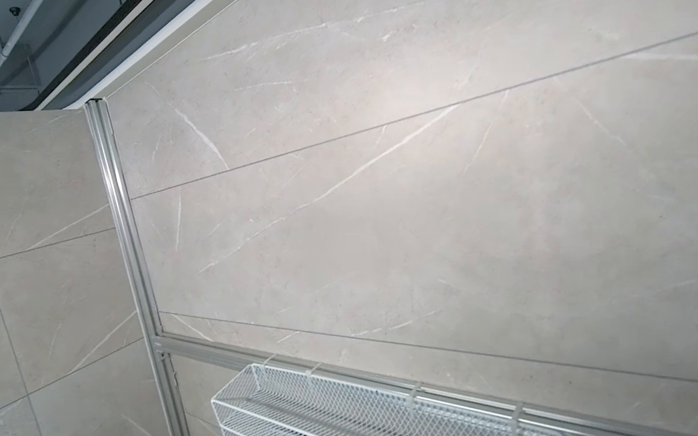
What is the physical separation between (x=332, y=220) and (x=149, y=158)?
0.431 meters

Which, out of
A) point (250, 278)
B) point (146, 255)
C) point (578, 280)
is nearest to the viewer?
point (578, 280)

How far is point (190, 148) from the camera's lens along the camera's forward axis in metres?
0.651

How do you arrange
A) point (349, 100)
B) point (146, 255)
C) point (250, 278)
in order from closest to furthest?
point (349, 100), point (250, 278), point (146, 255)

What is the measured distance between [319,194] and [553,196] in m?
0.249

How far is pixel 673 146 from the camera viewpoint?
1.242 ft

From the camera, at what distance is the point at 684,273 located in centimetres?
38.8

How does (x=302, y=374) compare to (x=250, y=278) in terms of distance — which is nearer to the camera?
(x=302, y=374)

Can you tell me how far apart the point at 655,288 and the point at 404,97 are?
26.9 cm

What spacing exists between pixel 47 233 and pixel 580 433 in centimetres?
85.9

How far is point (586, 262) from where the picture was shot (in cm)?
41.6

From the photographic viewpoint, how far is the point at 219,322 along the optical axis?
711 millimetres

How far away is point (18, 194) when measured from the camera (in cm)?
62.1

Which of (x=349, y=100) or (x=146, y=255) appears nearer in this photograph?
(x=349, y=100)

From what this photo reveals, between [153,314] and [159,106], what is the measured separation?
1.450 feet

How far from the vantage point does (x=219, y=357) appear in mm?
697

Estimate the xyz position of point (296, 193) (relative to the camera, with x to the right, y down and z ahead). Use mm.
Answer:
(-79, -31, 555)

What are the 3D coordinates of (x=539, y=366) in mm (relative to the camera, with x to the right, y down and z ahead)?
(187, 147, 452)

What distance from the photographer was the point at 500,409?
0.465m

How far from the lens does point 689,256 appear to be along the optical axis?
0.385 metres

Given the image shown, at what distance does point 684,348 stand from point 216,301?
1.971ft

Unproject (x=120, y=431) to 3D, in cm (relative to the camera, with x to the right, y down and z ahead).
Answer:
(-50.5, 44.8, 73.4)

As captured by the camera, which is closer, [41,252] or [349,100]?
[349,100]
